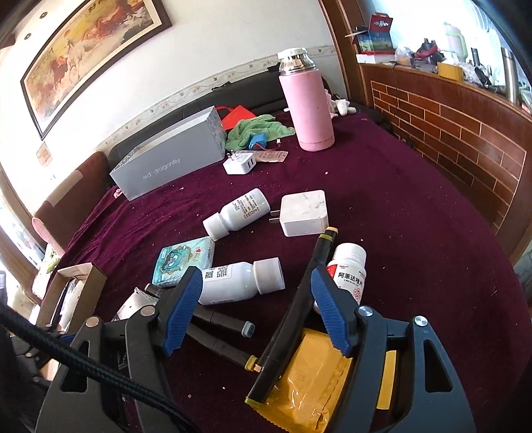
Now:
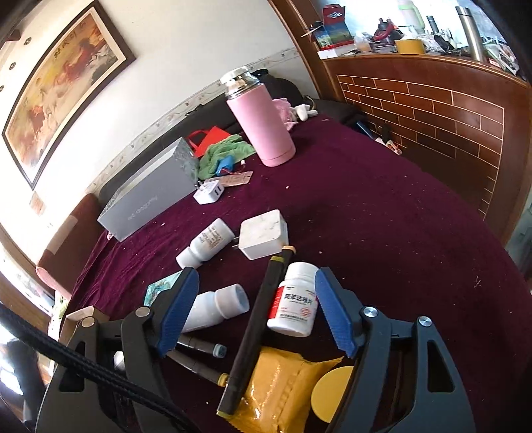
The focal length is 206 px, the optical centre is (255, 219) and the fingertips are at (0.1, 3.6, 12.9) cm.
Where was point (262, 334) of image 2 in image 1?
[306, 316]
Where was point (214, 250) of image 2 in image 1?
[247, 221]
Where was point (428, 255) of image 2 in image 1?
[456, 260]
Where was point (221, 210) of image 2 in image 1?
[252, 183]
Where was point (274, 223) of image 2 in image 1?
[319, 202]
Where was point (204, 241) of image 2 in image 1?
[239, 209]
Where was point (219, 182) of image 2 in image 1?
[252, 155]
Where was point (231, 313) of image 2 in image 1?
[268, 288]
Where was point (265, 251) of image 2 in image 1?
[305, 229]
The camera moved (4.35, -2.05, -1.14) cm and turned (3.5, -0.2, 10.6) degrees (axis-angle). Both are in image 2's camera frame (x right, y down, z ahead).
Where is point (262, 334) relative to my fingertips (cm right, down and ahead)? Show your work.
Match in image 1: (306, 316)
Lens distortion: too large to triangulate
Depth ≈ 13.7 cm
Right of the camera ≈ 0.5 cm
Down from the camera ≈ 8.7 cm
From the fingertips = (right, down, depth) − fingertips = (0.5, 8.7, 13.7) − (0.1, 3.6, 12.9) = (0.4, 5.1, 0.8) cm
Would closing now pinch that exact spot? no
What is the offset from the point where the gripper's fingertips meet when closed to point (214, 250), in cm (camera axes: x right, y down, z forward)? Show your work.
Match in image 1: (247, 221)
Lens distortion: small
Without the rotation = (247, 221) rotated by (-3.5, 0.2, -10.6) degrees = (249, 235)
Disparity in x = 249 − 214 = 35 px
Pixels from centre = 249 − 255 = -6 px
Depth = (focal length × move right − pixels from centre × move ahead) ÷ disparity = (206 × 4.35 − (-6) × (-1.14)) ÷ 35 = (896.1 − 6.84) ÷ 35 = 889.26 ÷ 35 = 25.4 cm
Right of the camera ≈ -5.1 cm
Down from the camera ≈ 4.0 cm
From the fingertips = (right, down, depth) − fingertips = (-5.1, 4.0, 25.4) − (0.1, 3.6, 12.9) = (-5.2, 0.4, 12.5) cm
Would closing now pinch that exact spot? no
